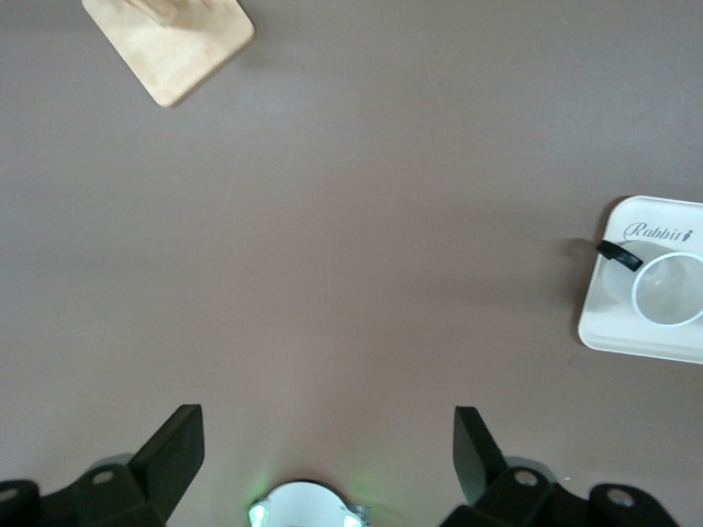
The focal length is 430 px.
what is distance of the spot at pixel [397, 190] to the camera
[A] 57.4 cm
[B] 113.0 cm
A

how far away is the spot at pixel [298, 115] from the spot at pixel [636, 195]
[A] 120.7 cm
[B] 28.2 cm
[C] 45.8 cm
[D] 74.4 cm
C

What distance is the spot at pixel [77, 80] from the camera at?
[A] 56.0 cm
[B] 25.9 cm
A

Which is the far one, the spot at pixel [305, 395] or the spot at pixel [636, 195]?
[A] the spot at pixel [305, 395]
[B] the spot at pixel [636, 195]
A

